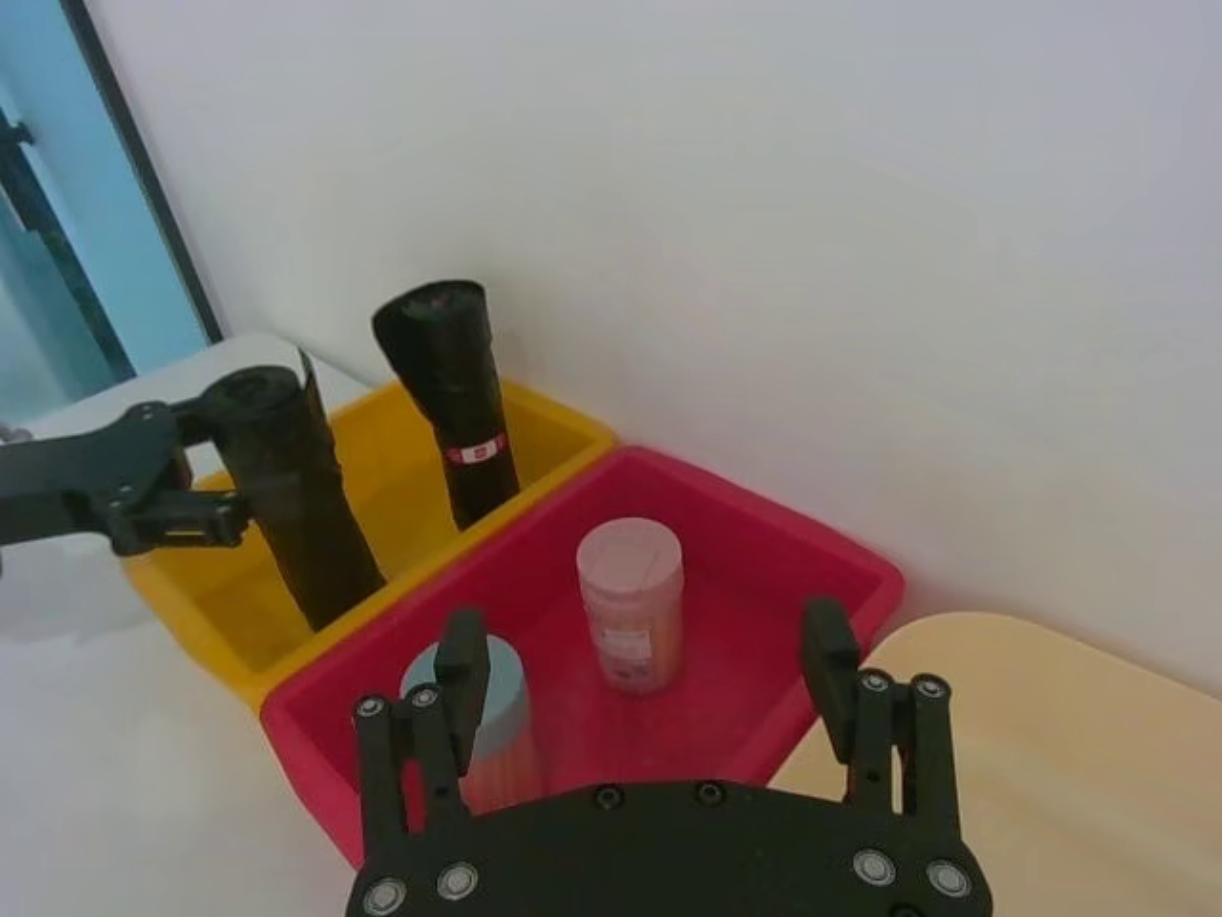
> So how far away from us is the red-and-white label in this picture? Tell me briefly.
Somewhere near 17.1 inches.
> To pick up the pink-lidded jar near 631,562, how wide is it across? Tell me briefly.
About 1.7 inches.
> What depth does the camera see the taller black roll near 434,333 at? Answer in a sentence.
Its depth is about 15.1 inches.
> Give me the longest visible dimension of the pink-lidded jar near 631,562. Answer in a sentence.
I'd say 3.4 inches.
